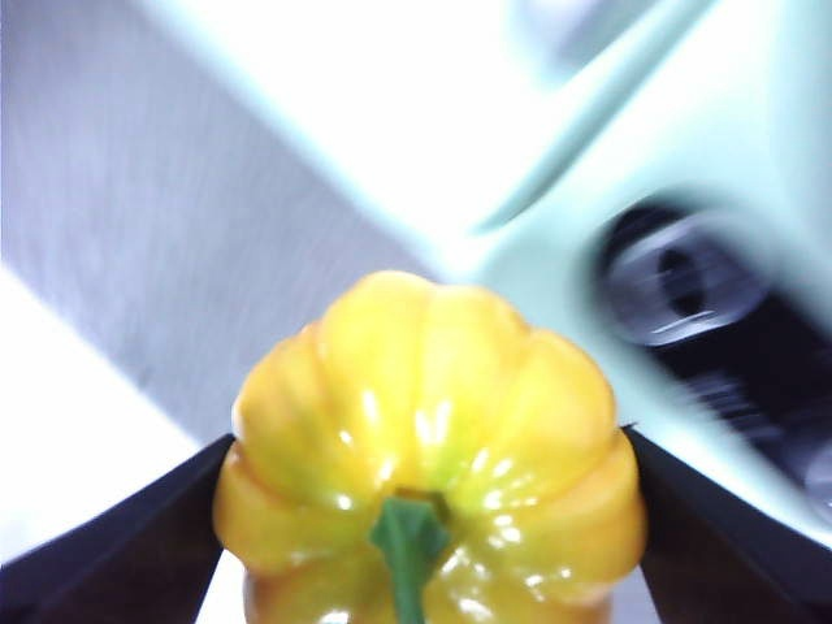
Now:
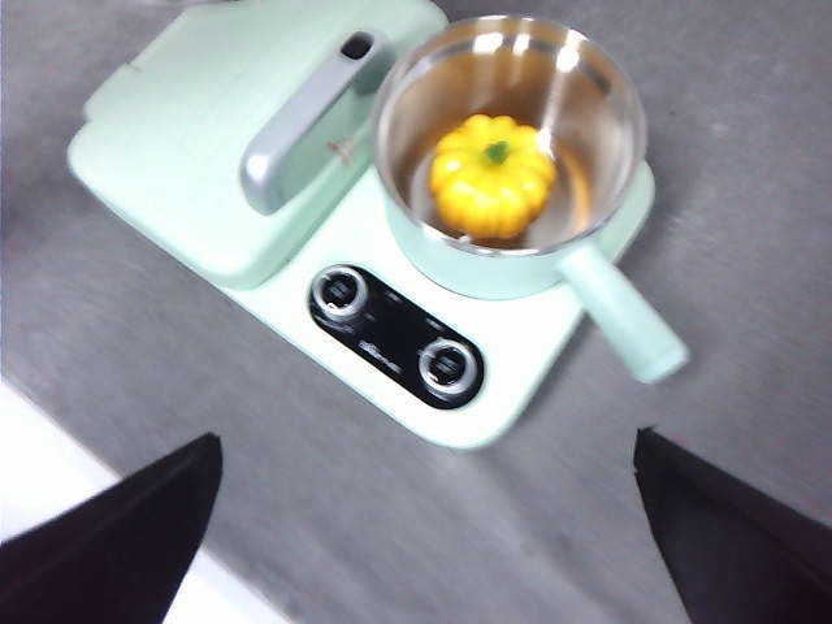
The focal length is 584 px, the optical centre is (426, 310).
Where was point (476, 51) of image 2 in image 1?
out of view
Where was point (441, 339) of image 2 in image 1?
out of view
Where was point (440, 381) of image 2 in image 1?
out of view
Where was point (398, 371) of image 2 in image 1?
[766, 440]
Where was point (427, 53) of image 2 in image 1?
out of view
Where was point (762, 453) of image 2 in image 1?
out of view
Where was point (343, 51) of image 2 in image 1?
out of view
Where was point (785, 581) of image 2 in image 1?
on the gripper
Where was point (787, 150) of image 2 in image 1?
out of view
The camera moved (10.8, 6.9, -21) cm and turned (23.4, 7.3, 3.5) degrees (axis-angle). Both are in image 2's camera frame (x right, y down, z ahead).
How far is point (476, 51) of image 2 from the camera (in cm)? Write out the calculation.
Same point in image 1: out of view, so can't triangulate
Depth ≈ 36.1 cm
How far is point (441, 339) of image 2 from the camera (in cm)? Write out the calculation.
Same point in image 1: out of view, so can't triangulate
Depth ≈ 36.7 cm
